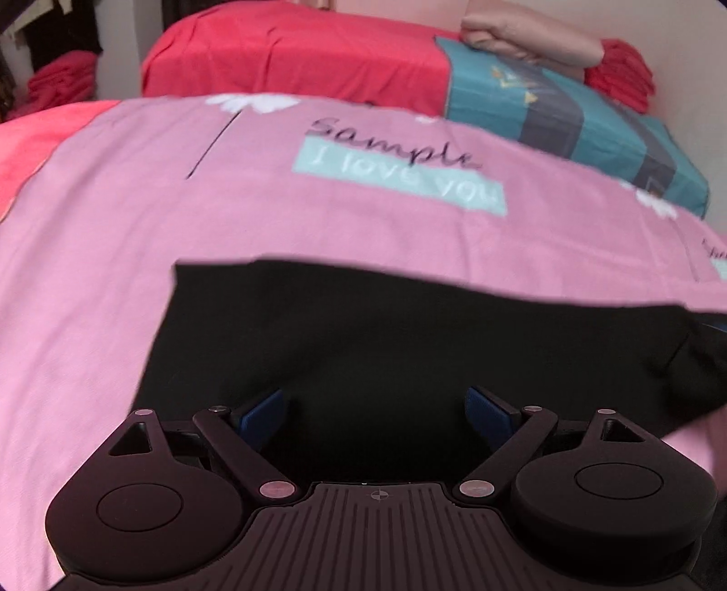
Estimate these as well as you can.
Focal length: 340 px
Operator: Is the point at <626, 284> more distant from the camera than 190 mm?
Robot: Yes.
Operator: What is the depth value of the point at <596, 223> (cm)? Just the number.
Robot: 30.8
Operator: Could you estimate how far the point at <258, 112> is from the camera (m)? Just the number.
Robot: 0.305
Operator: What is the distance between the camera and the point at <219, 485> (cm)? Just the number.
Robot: 6.0
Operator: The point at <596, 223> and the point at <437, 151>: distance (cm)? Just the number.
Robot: 19.2
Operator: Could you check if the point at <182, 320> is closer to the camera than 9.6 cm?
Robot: No.
